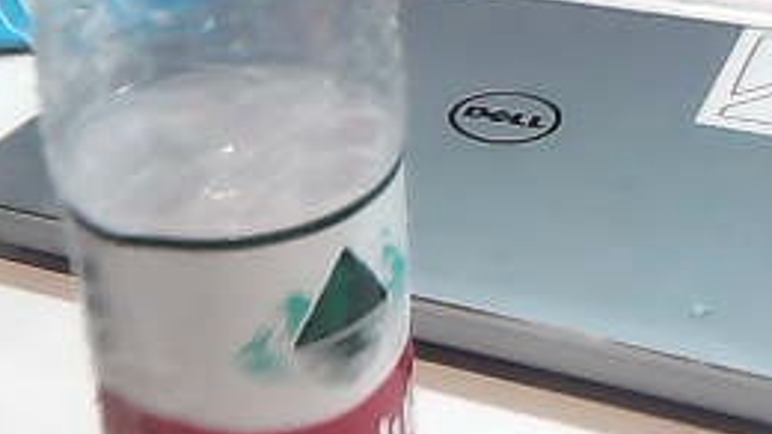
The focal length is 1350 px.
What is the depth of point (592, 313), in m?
0.370
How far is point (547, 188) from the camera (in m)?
0.430
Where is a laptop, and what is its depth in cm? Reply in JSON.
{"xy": [714, 218], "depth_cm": 41.1}
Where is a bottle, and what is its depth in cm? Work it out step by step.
Position in the image: (221, 40)
Opposite edges: (41, 127), (400, 113)
Size in the image = √((400 - 41)² + (127 - 113)²) = 359 px
Physical size ≈ 6.0 cm
Depth = focal length · physical size / size in the image = 1350 · 6.0 / 359 = 22.6 cm
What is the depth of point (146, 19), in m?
0.205
